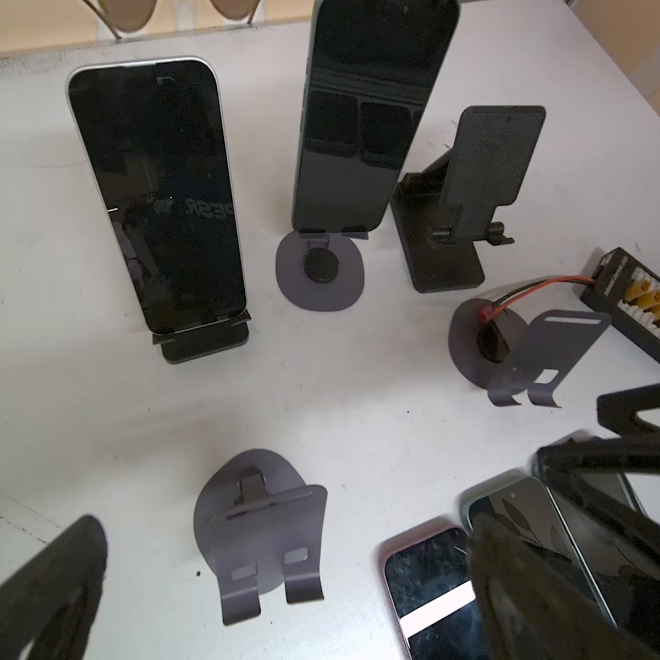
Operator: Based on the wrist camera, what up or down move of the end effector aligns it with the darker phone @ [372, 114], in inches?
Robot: up by 3.8 inches
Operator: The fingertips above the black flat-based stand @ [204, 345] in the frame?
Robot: nope
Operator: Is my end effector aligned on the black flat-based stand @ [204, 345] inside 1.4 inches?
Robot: nope
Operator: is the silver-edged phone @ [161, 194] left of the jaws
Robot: yep
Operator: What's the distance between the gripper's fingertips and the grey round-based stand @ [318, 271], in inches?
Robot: about 10.2 inches
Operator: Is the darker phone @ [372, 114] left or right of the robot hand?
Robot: right
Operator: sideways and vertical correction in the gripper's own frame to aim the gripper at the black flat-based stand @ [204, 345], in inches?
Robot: left by 2.5 inches, down by 2.2 inches
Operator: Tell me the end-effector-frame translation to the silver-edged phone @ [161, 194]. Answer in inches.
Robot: left by 2.7 inches, up by 2.3 inches, forward by 6.1 inches
